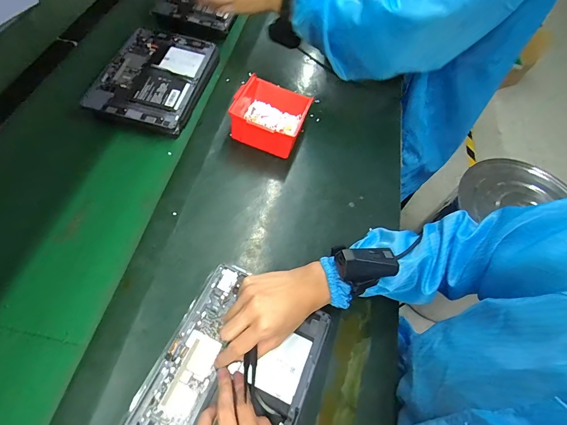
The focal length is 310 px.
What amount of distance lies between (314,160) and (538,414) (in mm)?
454

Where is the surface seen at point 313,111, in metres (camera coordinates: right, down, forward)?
(0.062, -0.211, 0.650)

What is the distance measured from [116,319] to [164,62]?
0.498 m

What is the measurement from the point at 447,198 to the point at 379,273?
1.234 m

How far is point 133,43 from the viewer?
0.648 metres

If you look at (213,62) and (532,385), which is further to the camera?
(213,62)

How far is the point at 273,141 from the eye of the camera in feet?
1.788

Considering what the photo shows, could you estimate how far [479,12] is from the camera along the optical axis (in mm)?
527

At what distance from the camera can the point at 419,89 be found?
0.702 meters

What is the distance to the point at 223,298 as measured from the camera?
0.403 metres

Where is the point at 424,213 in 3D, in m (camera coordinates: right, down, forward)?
(0.642, 0.004, 1.422)

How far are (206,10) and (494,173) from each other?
0.944 m

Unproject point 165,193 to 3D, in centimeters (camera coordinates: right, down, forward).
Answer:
(-18.9, -3.1, 49.9)

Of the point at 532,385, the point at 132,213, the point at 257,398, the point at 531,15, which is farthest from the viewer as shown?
the point at 531,15

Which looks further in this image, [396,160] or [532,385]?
[396,160]

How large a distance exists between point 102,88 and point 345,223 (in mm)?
498

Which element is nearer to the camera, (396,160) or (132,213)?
(132,213)

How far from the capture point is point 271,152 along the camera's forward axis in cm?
56.6

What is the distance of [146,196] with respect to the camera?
49.5cm

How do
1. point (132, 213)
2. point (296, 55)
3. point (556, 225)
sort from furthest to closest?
point (296, 55), point (132, 213), point (556, 225)

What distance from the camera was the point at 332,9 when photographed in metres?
0.547

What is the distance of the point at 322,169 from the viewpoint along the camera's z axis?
583mm

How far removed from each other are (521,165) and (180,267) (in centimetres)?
109.2
